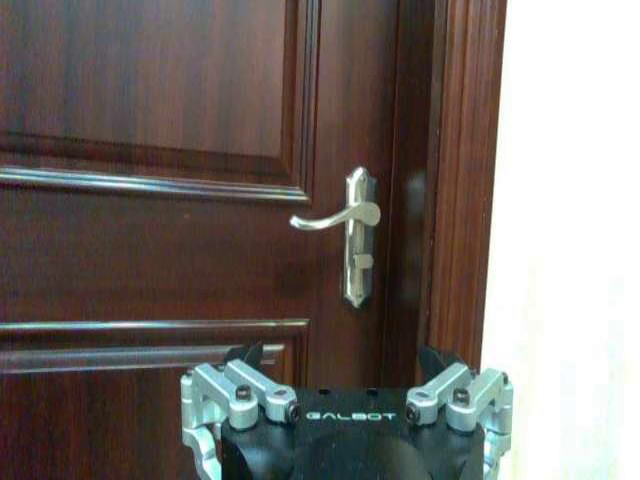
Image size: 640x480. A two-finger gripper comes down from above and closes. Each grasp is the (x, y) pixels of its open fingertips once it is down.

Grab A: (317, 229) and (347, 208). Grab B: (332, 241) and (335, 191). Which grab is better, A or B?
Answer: B

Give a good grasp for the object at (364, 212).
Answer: [[331, 200], [332, 236]]

